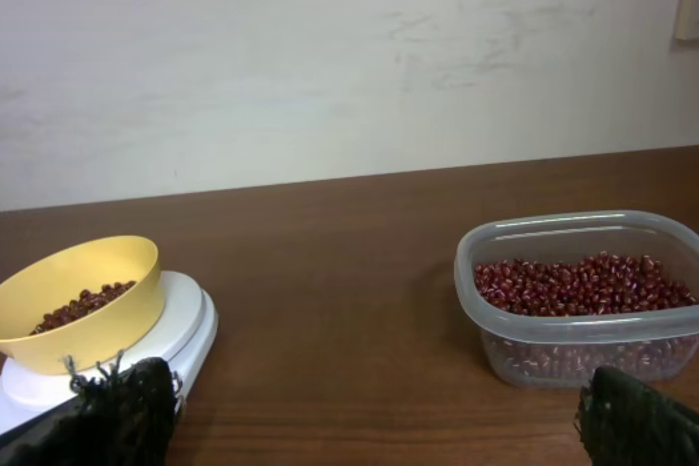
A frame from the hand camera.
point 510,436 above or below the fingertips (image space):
below
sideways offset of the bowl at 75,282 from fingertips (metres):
left by 0.258
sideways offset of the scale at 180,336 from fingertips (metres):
left by 0.152
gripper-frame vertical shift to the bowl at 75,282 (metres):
down by 0.120
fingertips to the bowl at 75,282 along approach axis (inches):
9.1
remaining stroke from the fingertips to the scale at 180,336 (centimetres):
18.3
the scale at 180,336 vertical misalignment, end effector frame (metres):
down by 0.136
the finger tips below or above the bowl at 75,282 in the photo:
below
